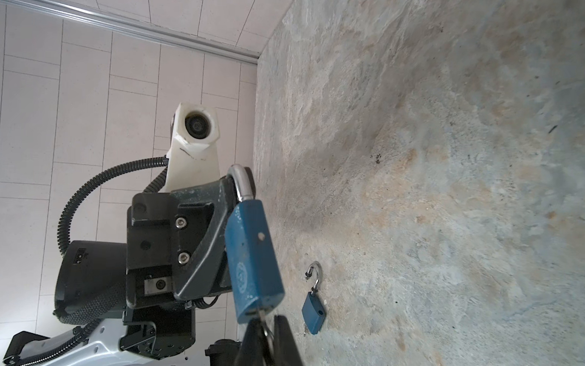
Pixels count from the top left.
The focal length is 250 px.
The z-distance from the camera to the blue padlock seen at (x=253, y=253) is nine centimetres.
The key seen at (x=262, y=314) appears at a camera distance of nine centimetres.
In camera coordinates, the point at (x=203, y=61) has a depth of eighty centimetres.
